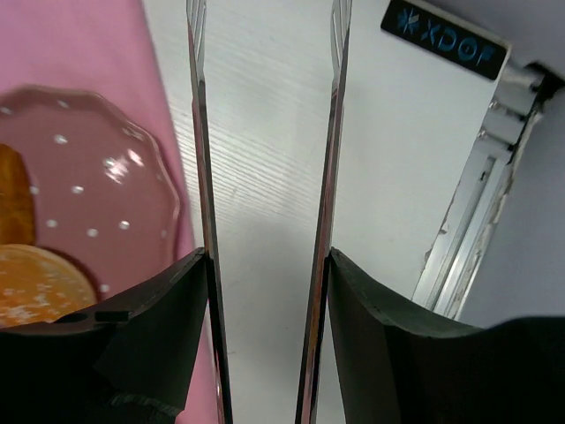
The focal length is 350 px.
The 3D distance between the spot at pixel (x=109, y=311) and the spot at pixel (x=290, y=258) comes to 21 centimetres.
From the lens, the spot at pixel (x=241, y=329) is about 29 centimetres away.
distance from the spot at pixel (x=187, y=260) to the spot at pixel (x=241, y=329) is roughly 18 centimetres
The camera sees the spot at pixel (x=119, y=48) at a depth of 27 centimetres.
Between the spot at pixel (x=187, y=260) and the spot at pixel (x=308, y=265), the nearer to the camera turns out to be the spot at pixel (x=187, y=260).
